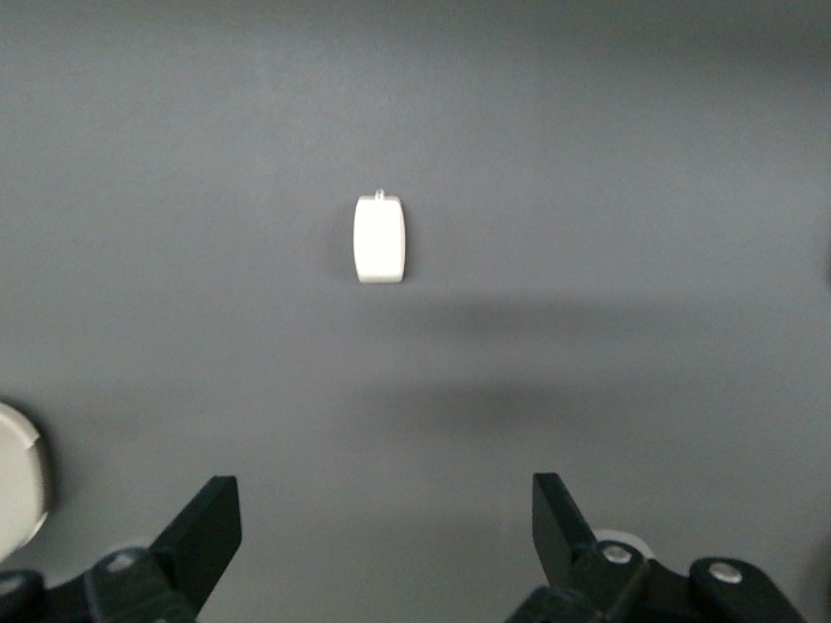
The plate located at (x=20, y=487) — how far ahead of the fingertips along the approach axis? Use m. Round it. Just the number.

0.23

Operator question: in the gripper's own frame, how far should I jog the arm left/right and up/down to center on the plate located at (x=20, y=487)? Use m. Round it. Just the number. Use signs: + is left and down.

(0.31, 0.09)

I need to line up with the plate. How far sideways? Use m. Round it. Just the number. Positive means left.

0.31

